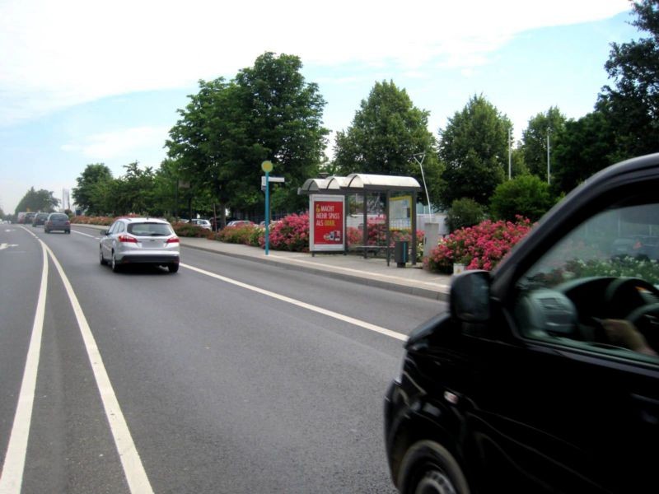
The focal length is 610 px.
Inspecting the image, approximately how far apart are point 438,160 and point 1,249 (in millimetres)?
38198

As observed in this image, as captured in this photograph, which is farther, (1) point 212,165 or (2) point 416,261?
(1) point 212,165

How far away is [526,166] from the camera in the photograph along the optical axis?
6575cm

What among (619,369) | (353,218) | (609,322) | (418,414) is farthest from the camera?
(353,218)

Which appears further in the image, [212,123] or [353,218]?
[212,123]

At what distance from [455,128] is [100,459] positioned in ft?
184

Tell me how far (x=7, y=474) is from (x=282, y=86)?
32.8 m

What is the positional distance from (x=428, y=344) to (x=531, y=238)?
0.68 metres

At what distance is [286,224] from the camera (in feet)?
91.5

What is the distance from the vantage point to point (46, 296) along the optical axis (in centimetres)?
1247

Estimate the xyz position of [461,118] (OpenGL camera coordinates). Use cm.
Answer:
(1246, 1215, -5750)

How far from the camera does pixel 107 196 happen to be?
69062 mm

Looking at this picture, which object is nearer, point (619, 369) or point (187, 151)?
point (619, 369)

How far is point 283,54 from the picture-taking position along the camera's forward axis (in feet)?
116

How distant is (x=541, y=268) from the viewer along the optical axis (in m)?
2.23

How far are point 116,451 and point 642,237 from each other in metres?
3.69

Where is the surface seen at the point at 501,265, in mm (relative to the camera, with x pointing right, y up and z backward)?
(657, -71, -2332)

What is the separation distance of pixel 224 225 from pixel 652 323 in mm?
40348

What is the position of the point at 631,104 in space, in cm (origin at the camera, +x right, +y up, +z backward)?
(1814, 859, -3666)

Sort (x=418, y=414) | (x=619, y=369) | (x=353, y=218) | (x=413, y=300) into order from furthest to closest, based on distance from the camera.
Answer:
(x=353, y=218) → (x=413, y=300) → (x=418, y=414) → (x=619, y=369)

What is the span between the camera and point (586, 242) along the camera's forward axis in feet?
6.89

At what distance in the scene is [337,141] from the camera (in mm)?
54969

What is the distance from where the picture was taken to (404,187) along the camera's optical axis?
1959 cm
